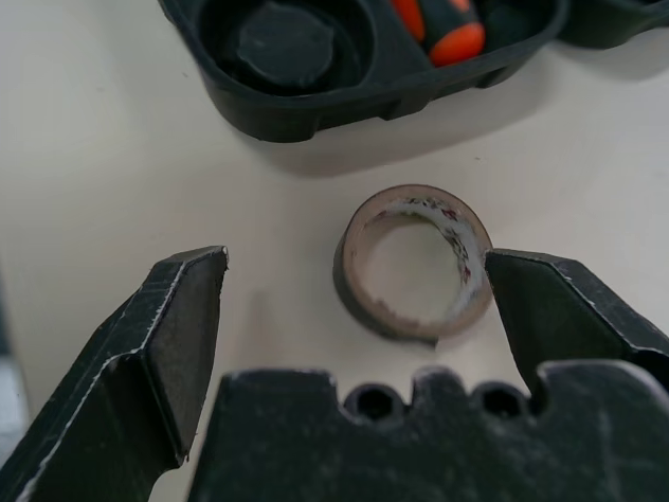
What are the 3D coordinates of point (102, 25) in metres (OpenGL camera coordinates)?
(-0.084, 0.082, -0.148)

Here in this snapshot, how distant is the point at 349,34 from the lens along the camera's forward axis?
0.147m

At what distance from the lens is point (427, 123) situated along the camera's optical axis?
0.514ft

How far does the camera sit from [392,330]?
130 mm

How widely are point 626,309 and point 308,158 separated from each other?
0.105 meters

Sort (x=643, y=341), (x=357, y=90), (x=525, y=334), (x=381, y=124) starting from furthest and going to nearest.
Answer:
(x=381, y=124), (x=357, y=90), (x=525, y=334), (x=643, y=341)

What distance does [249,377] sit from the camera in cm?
5.3

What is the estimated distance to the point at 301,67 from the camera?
0.139m

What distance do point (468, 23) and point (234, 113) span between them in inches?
3.63

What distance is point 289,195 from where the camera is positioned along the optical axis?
14.0cm

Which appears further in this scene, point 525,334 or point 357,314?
point 357,314

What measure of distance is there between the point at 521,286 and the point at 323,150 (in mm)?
84

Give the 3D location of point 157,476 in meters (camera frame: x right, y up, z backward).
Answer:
(-0.028, -0.036, -0.065)

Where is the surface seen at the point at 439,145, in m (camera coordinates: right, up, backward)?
(0.039, 0.039, -0.155)

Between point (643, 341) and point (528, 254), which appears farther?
point (528, 254)

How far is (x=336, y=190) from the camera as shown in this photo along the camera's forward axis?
0.470 ft

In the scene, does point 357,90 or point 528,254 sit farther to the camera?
point 357,90

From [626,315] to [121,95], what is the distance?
0.510 ft

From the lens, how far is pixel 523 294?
8.8cm

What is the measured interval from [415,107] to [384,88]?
22 mm

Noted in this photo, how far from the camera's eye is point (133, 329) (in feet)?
0.201

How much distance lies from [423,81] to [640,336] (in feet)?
0.341

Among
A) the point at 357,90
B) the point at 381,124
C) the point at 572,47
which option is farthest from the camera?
the point at 572,47
